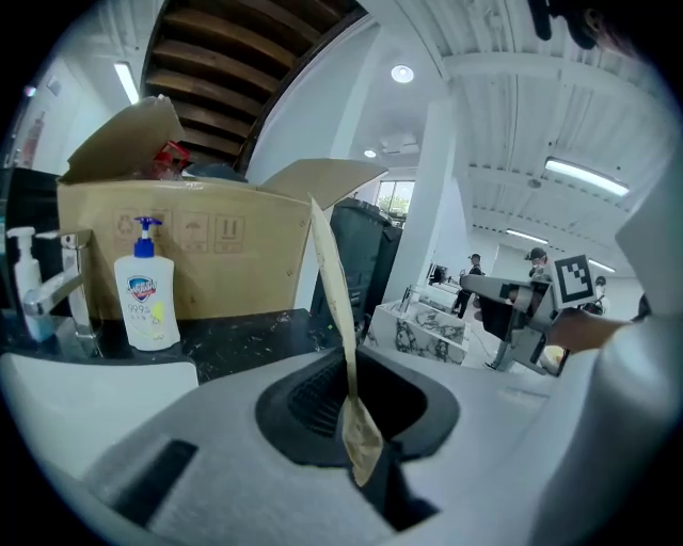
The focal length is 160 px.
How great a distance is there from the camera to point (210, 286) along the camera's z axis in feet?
0.829

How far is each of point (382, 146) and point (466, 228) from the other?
3.978m

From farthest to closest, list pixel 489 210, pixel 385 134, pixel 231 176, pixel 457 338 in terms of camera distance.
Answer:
pixel 385 134, pixel 489 210, pixel 231 176, pixel 457 338

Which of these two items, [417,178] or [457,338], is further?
[417,178]

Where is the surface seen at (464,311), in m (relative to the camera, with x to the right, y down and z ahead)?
(2.909, 1.006, 3.363)

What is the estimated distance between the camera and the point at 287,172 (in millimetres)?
625

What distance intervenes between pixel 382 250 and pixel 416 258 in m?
0.358

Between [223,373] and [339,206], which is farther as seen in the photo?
[339,206]

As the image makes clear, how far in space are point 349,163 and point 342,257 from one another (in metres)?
0.539

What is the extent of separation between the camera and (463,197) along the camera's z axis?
274.5cm

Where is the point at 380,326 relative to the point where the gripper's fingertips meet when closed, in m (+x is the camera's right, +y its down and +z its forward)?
(0.163, 0.225, 0.656)

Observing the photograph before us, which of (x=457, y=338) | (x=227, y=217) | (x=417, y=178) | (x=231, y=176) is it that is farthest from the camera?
(x=417, y=178)

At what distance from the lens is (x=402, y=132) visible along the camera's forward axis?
371.6 centimetres

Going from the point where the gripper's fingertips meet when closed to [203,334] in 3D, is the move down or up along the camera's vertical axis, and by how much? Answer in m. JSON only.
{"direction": "down", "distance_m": 0.063}

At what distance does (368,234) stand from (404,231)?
1.246ft

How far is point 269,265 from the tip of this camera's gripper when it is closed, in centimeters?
27.8

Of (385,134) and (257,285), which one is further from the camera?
(385,134)

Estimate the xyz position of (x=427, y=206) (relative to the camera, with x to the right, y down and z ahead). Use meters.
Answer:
(0.620, -0.494, 1.104)

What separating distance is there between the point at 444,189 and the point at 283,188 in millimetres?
1157

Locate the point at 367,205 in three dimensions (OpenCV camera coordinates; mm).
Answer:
(127, -384, 895)

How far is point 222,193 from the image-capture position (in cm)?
20.2

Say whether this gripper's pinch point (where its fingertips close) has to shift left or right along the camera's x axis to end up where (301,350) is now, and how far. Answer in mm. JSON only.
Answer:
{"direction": "left", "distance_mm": 94}

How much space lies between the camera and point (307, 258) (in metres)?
0.660

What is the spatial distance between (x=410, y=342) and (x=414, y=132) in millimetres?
5401

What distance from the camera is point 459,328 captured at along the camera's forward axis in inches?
32.95

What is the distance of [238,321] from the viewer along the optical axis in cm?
30.2

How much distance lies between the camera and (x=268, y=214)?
0.887ft
